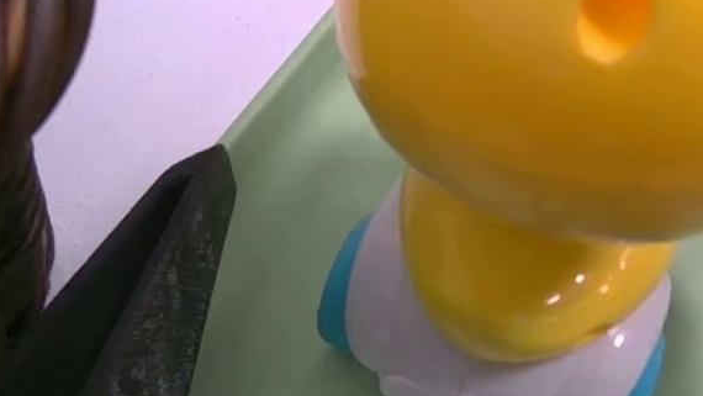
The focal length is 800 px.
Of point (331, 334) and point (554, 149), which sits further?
point (331, 334)

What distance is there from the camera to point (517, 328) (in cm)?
10.4

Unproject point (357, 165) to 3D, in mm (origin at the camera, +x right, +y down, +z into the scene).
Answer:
(2, -7, 171)

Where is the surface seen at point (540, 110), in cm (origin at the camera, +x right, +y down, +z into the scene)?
(1.4, -0.7, 5.9)

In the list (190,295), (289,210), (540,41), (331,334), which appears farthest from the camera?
(289,210)

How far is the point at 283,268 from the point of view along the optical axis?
16.4 cm

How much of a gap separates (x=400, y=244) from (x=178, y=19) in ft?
0.336

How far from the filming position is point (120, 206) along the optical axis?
0.175 m

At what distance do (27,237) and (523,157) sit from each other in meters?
0.087

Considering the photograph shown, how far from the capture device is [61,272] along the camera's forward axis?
6.74 inches

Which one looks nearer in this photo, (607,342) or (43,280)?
(607,342)

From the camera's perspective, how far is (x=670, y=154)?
5.8 centimetres

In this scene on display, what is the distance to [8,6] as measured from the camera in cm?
7.4

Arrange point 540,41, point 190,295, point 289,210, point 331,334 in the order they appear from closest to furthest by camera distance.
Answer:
point 540,41 → point 190,295 → point 331,334 → point 289,210

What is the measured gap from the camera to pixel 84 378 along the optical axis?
0.278 ft

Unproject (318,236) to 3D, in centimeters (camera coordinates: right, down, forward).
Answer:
(-0.6, 0.8, 16.6)

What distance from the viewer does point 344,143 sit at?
174mm

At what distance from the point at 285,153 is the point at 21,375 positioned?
3.77 inches

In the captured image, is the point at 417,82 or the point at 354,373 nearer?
the point at 417,82

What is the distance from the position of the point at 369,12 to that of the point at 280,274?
105 mm

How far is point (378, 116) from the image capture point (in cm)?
7.0

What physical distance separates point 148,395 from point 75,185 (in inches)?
3.84
